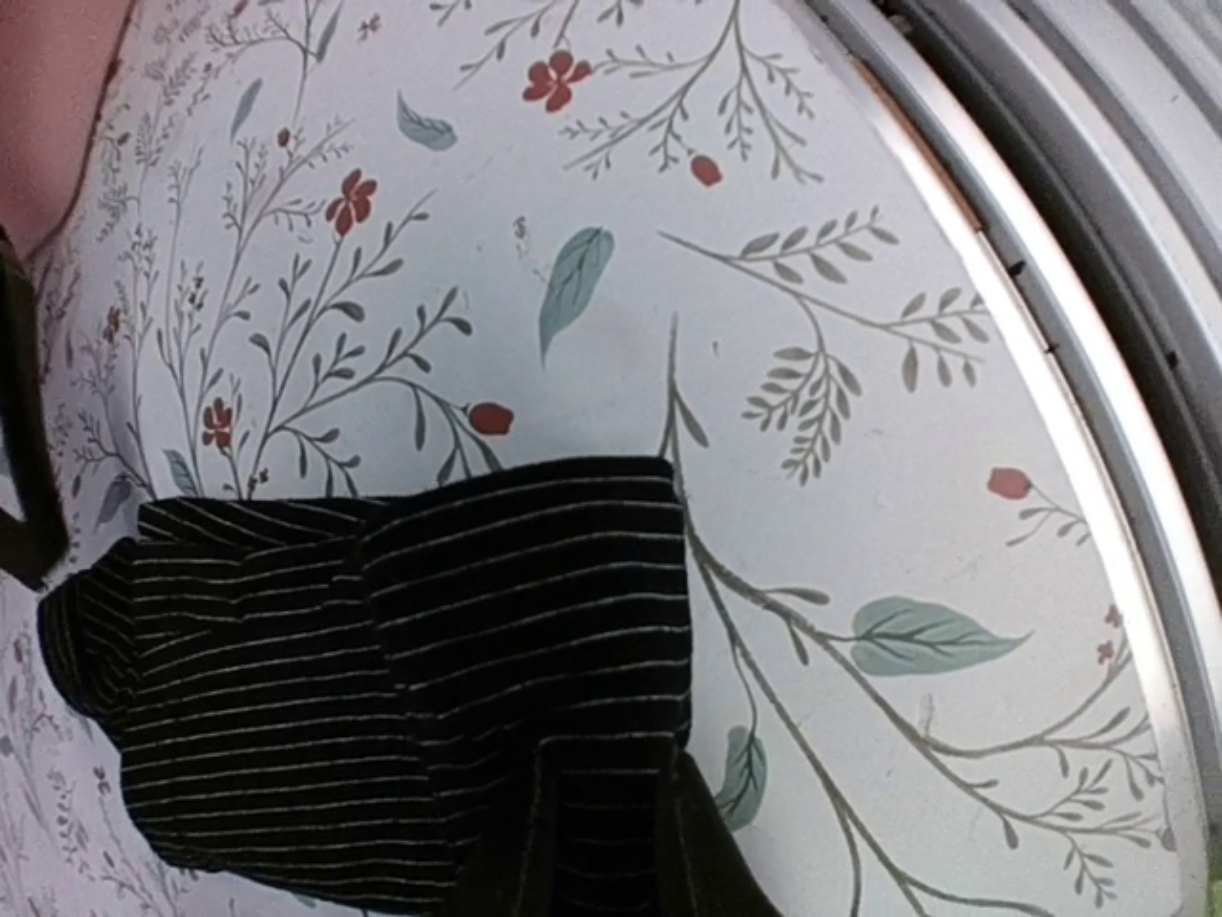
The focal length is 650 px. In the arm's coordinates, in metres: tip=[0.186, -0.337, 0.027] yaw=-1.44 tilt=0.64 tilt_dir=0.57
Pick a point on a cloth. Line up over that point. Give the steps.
Cloth: pixel (340, 692)
Spot straight below the gripper: (608, 778)
Gap right in the picture ≈ -0.066 m
Gap up in the picture ≈ 0.003 m
Picture right, in the arm's axes = (cos(yaw), sin(yaw)) = (cos(-1.44), sin(-1.44)) = (0.130, -0.991)
Picture up, in the arm's axes = (-sin(yaw), cos(yaw)) = (0.991, 0.130)
Move = gap right × picture right + gap up × picture up = -0.066 × (0.130, -0.991) + 0.003 × (0.991, 0.130) = (-0.006, 0.066) m
New position = tip + move = (0.186, -0.337) + (-0.006, 0.066) = (0.180, -0.271) m
Distance to move = √((-0.006)² + 0.066²) = 0.066 m
Lined up already (within 0.02 m)? 0.066 ≥ 0.02, so no
